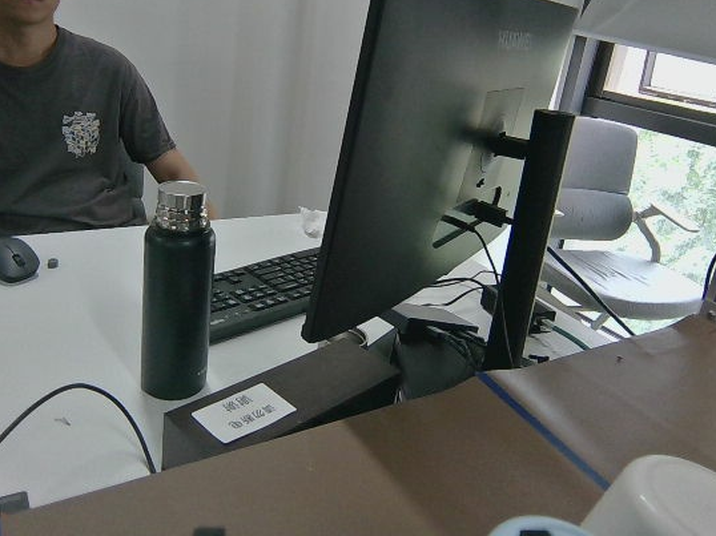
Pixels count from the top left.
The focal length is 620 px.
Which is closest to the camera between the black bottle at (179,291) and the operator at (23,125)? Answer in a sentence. The nearer one is the black bottle.
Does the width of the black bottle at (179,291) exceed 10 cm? no
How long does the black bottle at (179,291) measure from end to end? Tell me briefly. Roughly 23.4 cm.
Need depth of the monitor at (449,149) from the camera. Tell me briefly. 59.1 cm, roughly.
